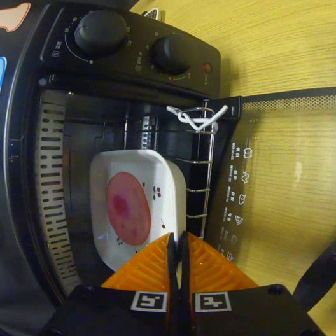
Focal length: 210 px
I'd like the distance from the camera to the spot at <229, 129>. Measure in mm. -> around 164 mm
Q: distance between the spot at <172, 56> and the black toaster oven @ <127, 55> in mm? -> around 32 mm
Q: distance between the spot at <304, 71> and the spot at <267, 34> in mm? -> around 62 mm
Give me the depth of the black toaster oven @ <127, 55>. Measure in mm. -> around 117 mm
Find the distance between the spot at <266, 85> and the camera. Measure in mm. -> around 138 mm
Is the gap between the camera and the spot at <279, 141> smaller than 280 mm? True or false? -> true
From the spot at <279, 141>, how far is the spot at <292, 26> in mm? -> around 126 mm
